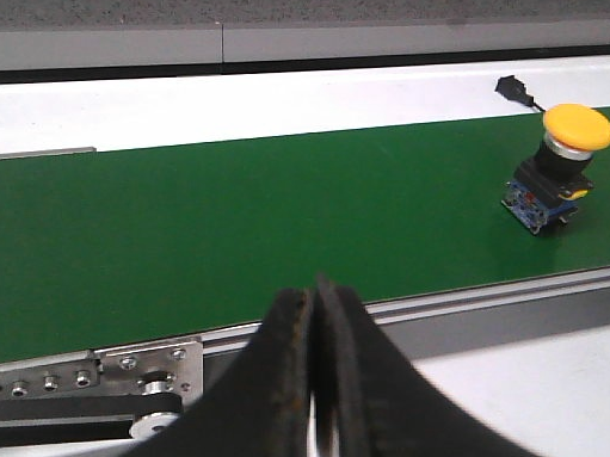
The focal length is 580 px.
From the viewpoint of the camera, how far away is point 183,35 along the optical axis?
0.54 metres

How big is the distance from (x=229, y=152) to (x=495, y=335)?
21.7cm

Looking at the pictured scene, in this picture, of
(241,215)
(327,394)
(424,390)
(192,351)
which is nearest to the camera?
(424,390)

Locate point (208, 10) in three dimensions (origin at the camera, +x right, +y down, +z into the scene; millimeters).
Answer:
(-87, -197, 520)

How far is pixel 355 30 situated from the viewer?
22.61 inches

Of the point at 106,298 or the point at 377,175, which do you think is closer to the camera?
the point at 106,298

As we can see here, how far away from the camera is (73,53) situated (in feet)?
1.75

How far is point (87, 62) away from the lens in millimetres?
544

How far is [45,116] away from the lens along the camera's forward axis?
50.8 cm

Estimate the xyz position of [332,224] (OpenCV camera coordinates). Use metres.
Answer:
(0.017, -0.002, 0.360)

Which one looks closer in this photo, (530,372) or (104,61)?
(530,372)

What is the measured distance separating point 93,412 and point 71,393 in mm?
17

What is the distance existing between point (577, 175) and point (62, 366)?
293 millimetres

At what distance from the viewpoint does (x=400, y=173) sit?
396 mm

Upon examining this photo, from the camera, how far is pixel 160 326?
0.995 feet

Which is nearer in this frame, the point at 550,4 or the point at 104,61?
the point at 104,61

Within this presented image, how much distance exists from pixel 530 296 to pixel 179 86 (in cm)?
36.9

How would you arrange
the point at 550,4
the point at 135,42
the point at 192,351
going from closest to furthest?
1. the point at 192,351
2. the point at 135,42
3. the point at 550,4

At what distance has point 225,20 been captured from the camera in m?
0.53

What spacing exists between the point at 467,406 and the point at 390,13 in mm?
372

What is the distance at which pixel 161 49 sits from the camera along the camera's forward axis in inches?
21.58

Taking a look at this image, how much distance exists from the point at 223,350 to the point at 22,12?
360 mm

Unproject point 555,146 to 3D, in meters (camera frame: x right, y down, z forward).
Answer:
(0.139, -0.046, 0.322)
